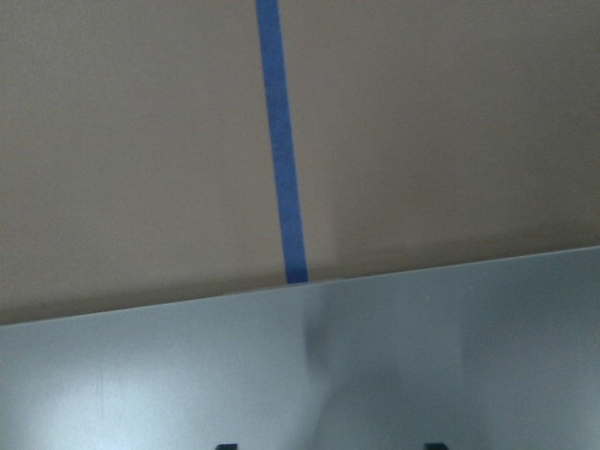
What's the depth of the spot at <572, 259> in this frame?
19.3cm
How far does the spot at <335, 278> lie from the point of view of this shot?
20.5cm
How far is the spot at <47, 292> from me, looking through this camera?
21.4cm
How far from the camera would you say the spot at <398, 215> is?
20.4cm
